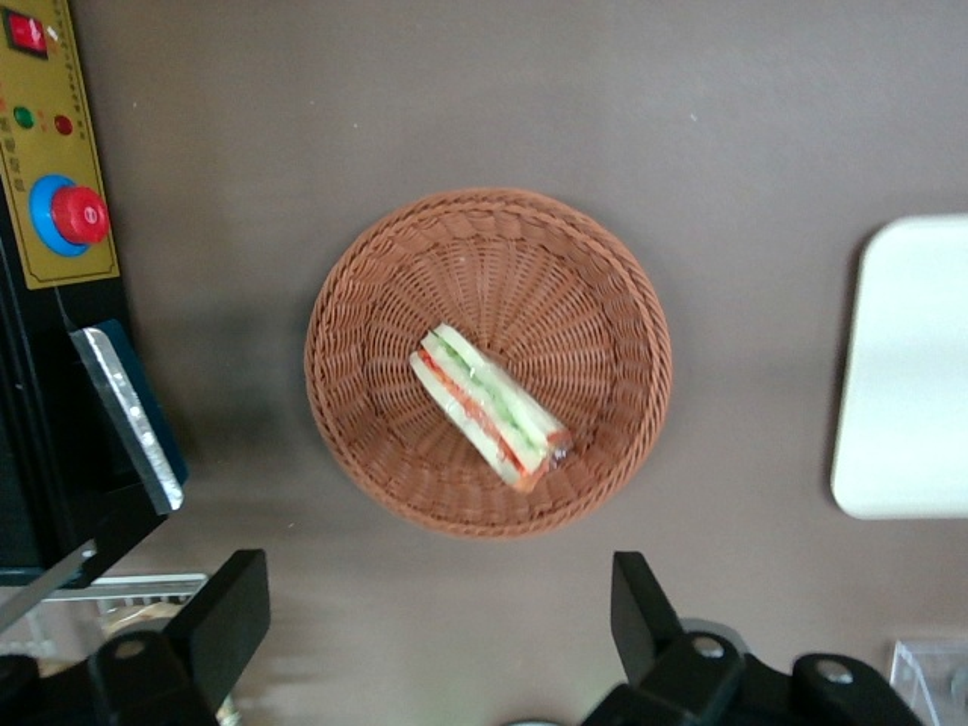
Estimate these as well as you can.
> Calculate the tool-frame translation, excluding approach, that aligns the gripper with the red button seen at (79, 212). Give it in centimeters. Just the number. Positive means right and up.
[-28.1, 12.2]
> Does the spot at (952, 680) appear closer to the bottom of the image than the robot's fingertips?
yes
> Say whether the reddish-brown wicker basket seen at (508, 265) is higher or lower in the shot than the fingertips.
higher
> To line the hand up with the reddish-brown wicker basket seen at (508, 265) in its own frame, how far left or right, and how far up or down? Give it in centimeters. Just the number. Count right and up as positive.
[3.1, 8.4]
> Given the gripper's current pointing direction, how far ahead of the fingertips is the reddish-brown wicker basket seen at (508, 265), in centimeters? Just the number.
33.5
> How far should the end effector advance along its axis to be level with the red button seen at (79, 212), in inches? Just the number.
11.1
